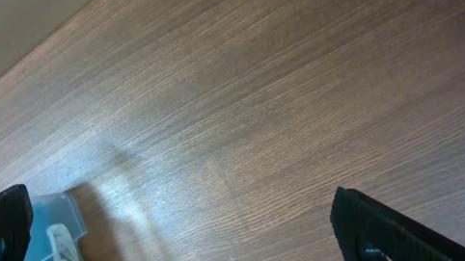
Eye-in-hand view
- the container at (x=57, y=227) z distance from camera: 15.1 inches
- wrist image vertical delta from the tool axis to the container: 9.7 inches down
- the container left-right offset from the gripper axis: 6.5 inches to the left
